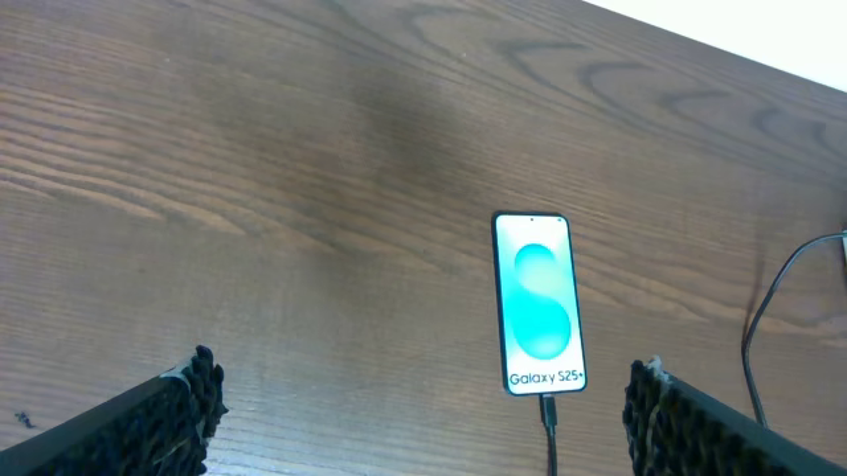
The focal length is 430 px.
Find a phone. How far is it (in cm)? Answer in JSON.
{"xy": [543, 352], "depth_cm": 36.8}
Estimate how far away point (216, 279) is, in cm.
32.5
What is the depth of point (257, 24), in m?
0.39
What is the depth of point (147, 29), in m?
0.36
